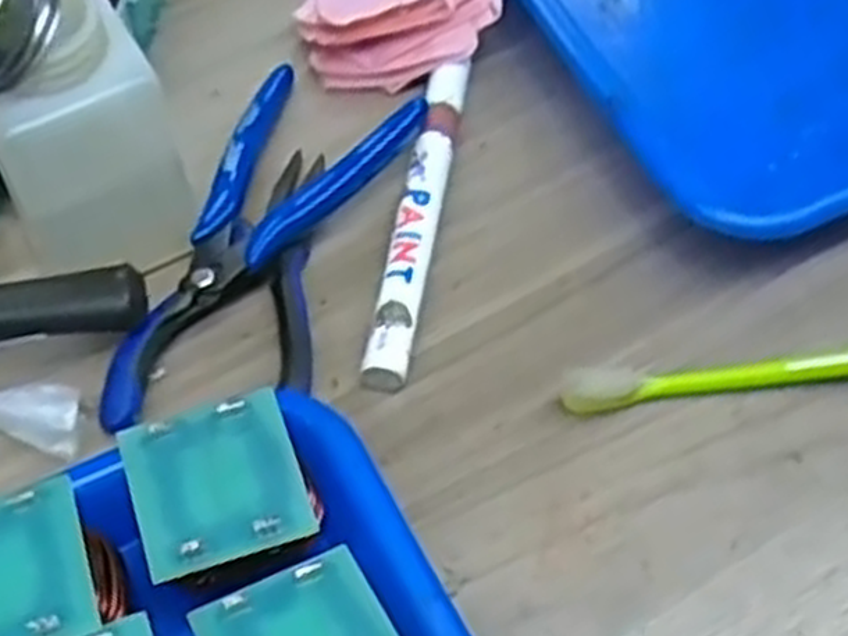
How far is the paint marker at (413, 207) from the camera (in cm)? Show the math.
Edge pixels: (448, 63), (379, 389)
True size parallel to the image plane ≈ 11.7 cm
Size in pixels = √((448 − 379)² + (389 − 63)²) = 333 px
Focal length ≈ 1090 px
Distance = focal length × true size / size in pixels = 1090 × 11.7 / 333 = 38.3 cm
